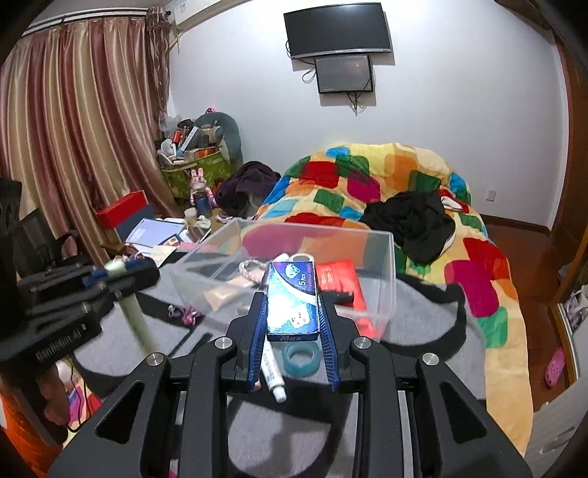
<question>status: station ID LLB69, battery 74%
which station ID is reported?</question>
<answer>The station ID is LLB69.</answer>
<question>Of the two, the blue box seen at (x=292, y=300) and point (x=343, y=210), which is closest to the camera?</question>
<answer>The blue box seen at (x=292, y=300), by the look of it.</answer>
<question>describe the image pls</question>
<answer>A bedroom with a bed under a colourful patchwork cover, a clear bin of items on it, striped curtains on the left, screens on the wall, and black robot grippers in the foreground.</answer>
<question>is point (x=393, y=174) further away than 2000 mm from cam</question>
<answer>nope</answer>
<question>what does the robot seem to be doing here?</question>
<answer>It seems to be moving a small blue and white box into or out of the clear bin.</answer>
<question>how about point (x=320, y=223), is it farther than 310 mm from the camera</question>
<answer>yep</answer>
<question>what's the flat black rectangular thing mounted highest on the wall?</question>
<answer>a TV or monitor screen</answer>
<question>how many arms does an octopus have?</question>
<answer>An octopus has eight arms.</answer>
